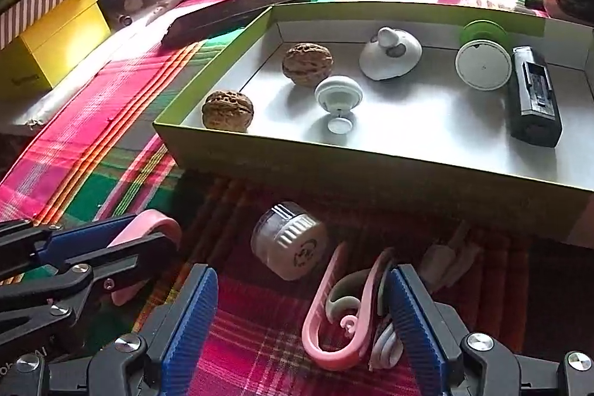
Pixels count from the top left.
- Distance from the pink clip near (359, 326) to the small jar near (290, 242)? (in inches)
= 1.5
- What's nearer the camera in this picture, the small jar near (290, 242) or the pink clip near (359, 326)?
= pink clip
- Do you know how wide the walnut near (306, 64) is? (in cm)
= 3.1
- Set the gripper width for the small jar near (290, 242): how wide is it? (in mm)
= 29
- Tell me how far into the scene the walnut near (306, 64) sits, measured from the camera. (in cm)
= 21.0
